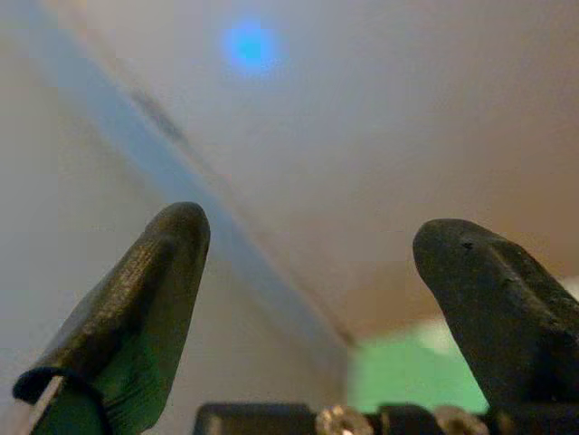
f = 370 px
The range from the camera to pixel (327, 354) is eighty-seven centimetres.
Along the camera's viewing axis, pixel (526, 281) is seven centimetres out.
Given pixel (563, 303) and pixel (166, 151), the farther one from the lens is pixel (166, 151).
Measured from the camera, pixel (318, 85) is sixty-five centimetres away.
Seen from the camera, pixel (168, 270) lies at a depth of seven centimetres.
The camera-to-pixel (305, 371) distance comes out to ninety centimetres.
